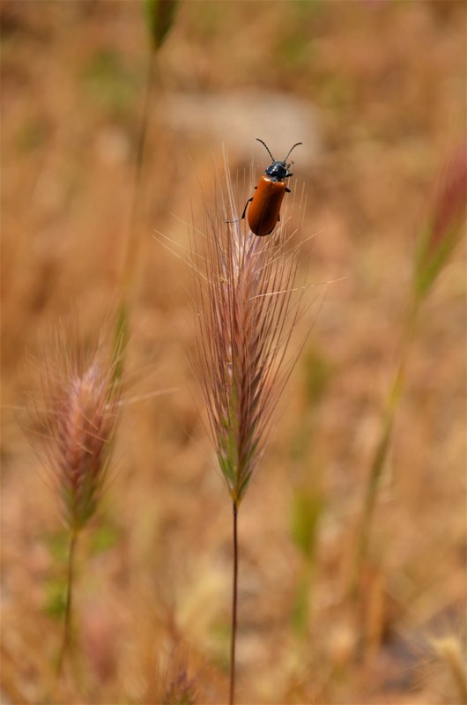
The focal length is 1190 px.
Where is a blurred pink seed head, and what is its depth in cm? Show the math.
Position in the image: (76, 424)
Edges: (62, 330), (77, 530)
Apparent size = √((77 − 62)² + (530 − 330)²) = 201 px
Real size ≈ 3.1 cm
Depth = focal length × real size / apparent size = 1190 × 3.1 / 201 = 18.4 cm
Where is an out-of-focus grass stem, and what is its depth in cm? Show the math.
Position in the image: (424, 280)
Edges: (353, 590), (463, 139)
Apparent size = √((463 − 353)² + (590 − 139)²) = 464 px
Real size ≈ 8.3 cm
Depth = focal length × real size / apparent size = 1190 × 8.3 / 464 = 21.3 cm
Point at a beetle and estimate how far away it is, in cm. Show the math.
Position in the image: (269, 195)
Edges: (255, 234), (296, 142)
Apparent size = √((296 − 255)² + (234 − 142)²) = 101 px
Real size ≈ 1.5 cm
Depth = focal length × real size / apparent size = 1190 × 1.5 / 101 = 17.7 cm
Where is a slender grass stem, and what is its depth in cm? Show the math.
Position in the image: (132, 227)
Edges: (116, 378), (151, 50)
Apparent size = √((151 − 116)² + (378 − 50)²) = 330 px
Real size ≈ 6.0 cm
Depth = focal length × real size / apparent size = 1190 × 6.0 / 330 = 21.6 cm
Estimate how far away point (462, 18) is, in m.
0.640
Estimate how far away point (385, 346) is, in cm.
39.3
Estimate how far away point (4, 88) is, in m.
0.517
